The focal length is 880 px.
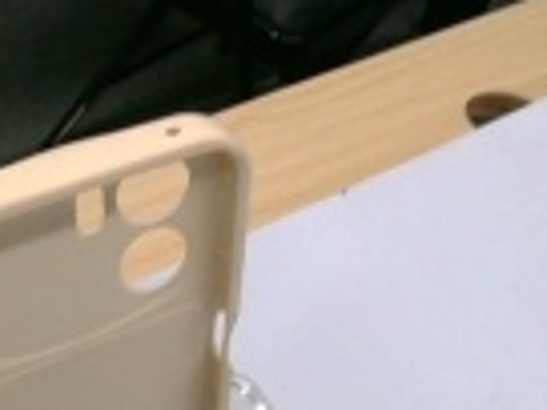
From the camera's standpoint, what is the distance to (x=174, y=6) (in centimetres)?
100.3

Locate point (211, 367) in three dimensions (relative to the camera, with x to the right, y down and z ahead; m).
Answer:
(-0.018, 0.045, 0.239)

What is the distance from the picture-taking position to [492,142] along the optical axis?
0.475 m

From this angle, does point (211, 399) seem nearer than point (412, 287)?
Yes

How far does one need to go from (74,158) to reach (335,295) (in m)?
0.228

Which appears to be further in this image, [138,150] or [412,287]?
[412,287]

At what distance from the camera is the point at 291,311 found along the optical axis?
373 millimetres

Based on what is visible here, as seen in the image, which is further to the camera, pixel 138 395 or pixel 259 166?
pixel 259 166

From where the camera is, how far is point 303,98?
51.6 centimetres

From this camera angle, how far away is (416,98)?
1.739 ft

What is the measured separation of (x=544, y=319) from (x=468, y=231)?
0.056 meters

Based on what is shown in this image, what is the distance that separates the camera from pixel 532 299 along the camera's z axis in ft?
1.309

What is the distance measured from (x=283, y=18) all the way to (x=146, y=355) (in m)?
0.793

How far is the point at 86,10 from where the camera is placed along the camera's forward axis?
1657 millimetres

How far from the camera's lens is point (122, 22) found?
1644 mm

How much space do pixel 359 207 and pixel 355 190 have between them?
0.011 m

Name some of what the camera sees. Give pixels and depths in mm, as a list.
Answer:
- phone case (74, 375): 211 mm

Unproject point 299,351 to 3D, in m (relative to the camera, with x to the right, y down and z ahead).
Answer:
(0.010, 0.060, 0.358)
